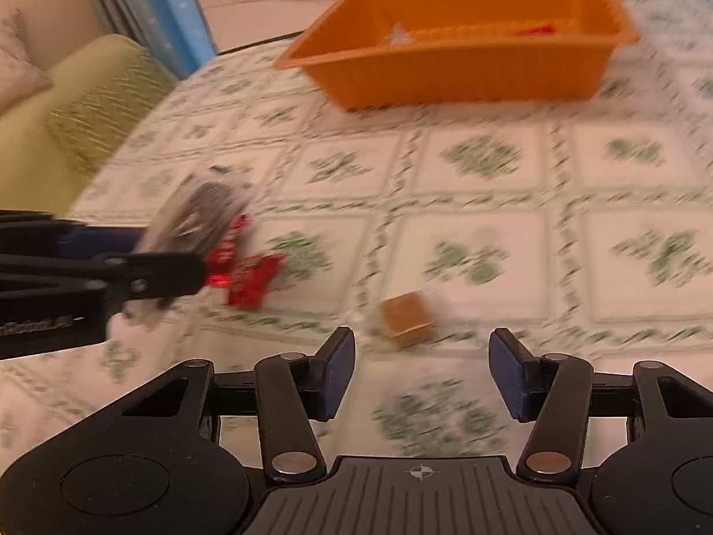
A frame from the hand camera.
- In the real world, how wide is the brown cube @ 407,320?
[a] 4.2 centimetres
[b] 2.0 centimetres
- [b] 2.0 centimetres
- For this image, determine the depth of the brown cube @ 407,320.
[a] 18.5 centimetres
[b] 30.2 centimetres
[c] 11.4 centimetres
- [a] 18.5 centimetres
- Estimate the camera's range to the green cushion @ 91,126.
[a] 185.0 centimetres
[b] 92.9 centimetres
- [b] 92.9 centimetres
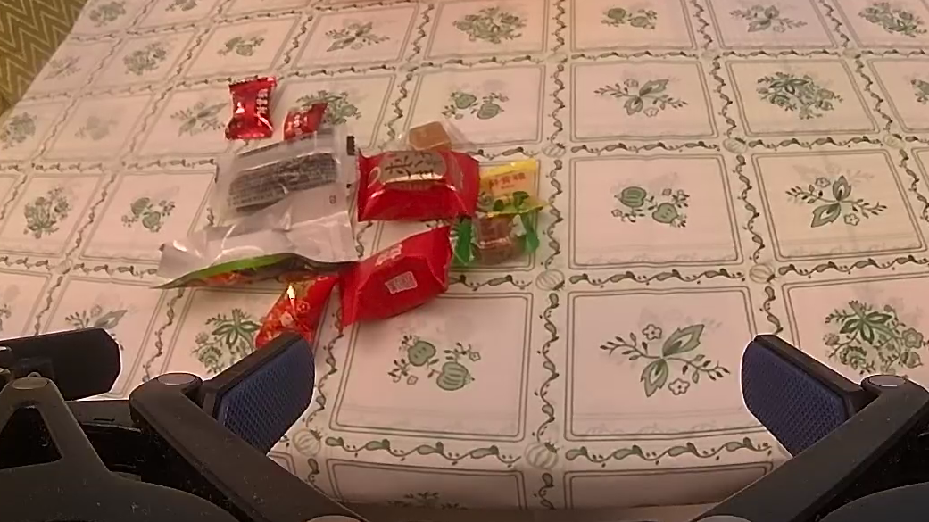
- In the real world, how wide is the plain red snack packet @ 407,273?
[a] 5.5 centimetres
[b] 9.5 centimetres
[c] 3.1 centimetres
[d] 16.7 centimetres
- [c] 3.1 centimetres
- For this image, determine the depth of the plain red snack packet @ 407,273.
[a] 15.0 centimetres
[b] 29.6 centimetres
- [b] 29.6 centimetres
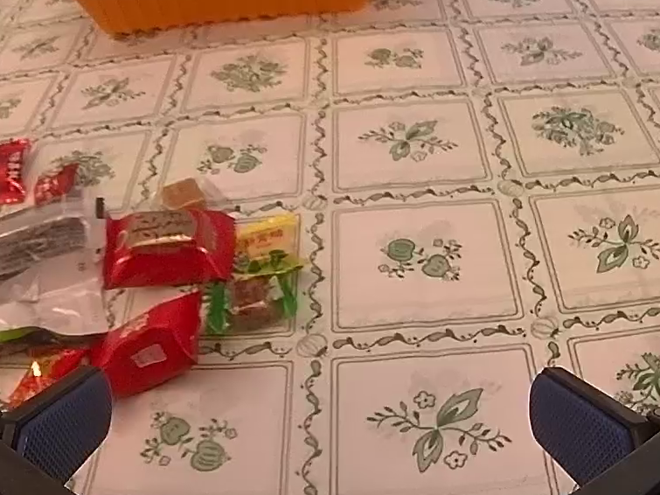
- For this image, determine the depth of the plain red snack packet @ 154,247.
[a] 29.6 centimetres
[b] 18.3 centimetres
- [a] 29.6 centimetres
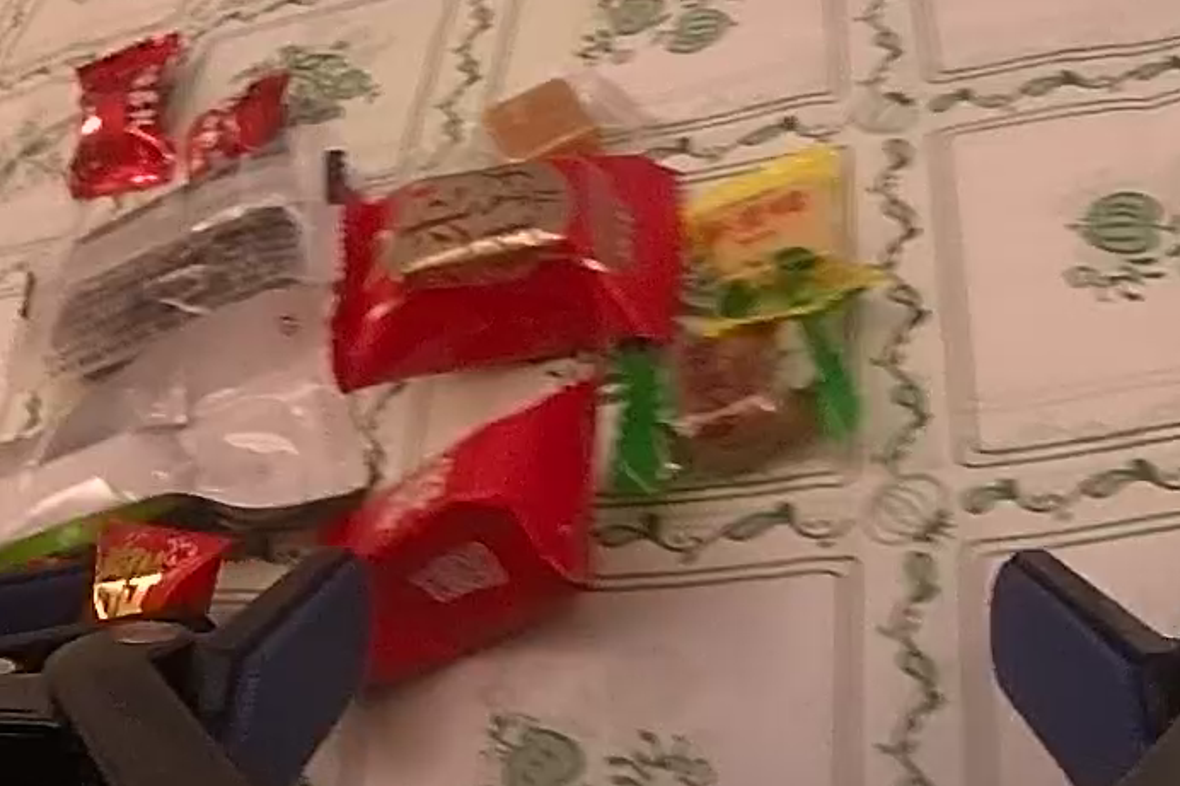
- For this image, determine the depth of the plain red snack packet @ 563,251.
[a] 46.7 centimetres
[b] 214.9 centimetres
[c] 100.2 centimetres
[d] 21.8 centimetres
- [d] 21.8 centimetres
